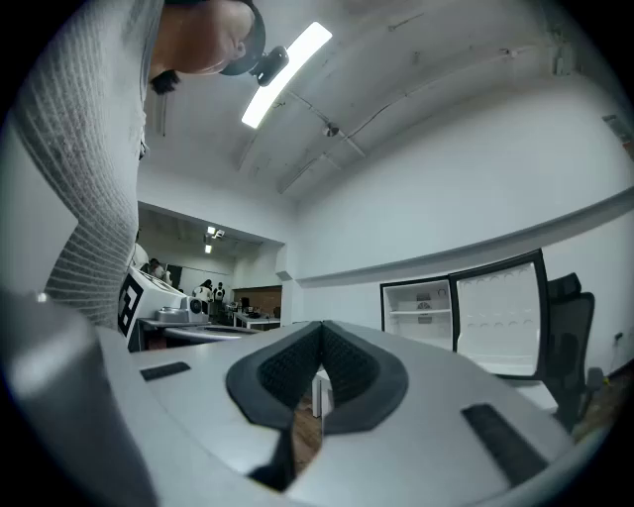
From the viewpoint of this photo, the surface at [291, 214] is 121 inches away.
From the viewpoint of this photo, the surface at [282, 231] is 112 inches away.
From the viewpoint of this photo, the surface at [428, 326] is 30 inches away.
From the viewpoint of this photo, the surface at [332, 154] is 80 inches away.
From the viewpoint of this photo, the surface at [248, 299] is 151 inches away.
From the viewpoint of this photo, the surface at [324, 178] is 102 inches away.
